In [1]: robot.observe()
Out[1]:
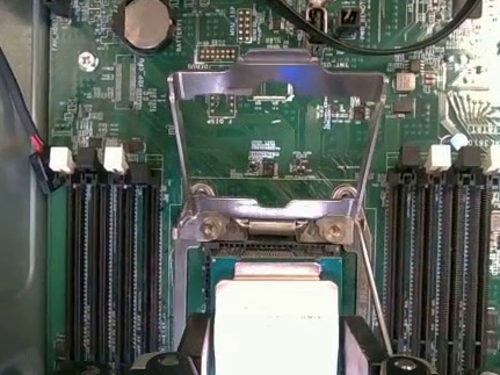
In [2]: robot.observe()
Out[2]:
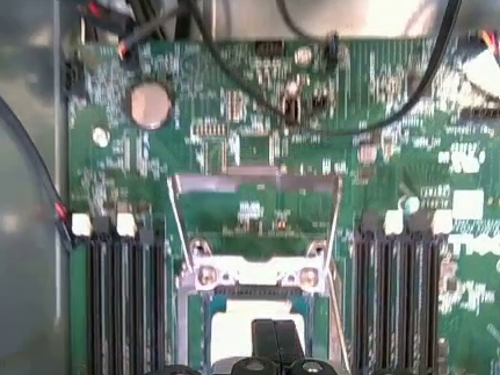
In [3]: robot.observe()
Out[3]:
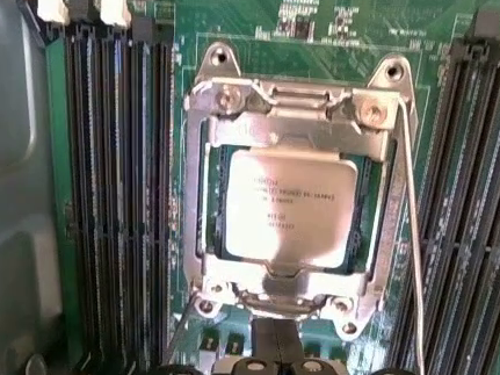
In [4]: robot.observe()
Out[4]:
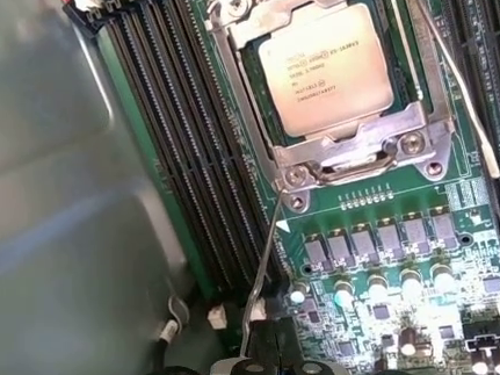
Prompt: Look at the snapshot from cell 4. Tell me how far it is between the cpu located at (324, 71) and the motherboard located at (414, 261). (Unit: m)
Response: 0.087 meters

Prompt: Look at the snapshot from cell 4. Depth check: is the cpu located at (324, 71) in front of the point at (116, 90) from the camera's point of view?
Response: yes

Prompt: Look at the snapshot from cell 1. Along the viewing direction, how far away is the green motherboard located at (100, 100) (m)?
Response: That's 0.185 meters.

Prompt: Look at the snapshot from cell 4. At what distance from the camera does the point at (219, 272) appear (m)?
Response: I'd estimate 0.221 meters.

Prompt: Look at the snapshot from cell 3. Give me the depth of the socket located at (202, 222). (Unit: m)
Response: Its depth is about 0.168 meters.

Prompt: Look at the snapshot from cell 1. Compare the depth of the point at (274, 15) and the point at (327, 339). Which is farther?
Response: That's the point at (274, 15).

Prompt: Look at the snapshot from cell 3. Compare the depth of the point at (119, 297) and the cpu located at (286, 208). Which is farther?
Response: My answer is the point at (119, 297).

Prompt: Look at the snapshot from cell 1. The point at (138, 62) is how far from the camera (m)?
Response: The camera is 0.184 meters from the point at (138, 62).

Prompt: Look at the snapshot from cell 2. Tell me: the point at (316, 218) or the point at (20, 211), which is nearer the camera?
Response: The point at (20, 211).

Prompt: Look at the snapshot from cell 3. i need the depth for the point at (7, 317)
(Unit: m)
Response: Its depth is about 0.164 meters.

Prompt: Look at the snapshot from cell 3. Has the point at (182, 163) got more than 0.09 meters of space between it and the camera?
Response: yes

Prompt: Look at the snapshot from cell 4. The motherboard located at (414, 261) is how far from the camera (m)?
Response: The camera is 0.192 meters from the motherboard located at (414, 261).

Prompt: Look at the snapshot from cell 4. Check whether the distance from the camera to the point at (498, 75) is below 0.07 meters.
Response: no

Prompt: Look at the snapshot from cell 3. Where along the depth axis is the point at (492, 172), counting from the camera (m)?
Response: Its depth is about 0.149 meters.

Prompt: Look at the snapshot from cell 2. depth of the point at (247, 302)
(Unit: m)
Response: The point at (247, 302) sits about 0.208 meters away.

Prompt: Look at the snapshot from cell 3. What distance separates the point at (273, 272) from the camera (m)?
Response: It's roughly 0.167 meters from the lens.

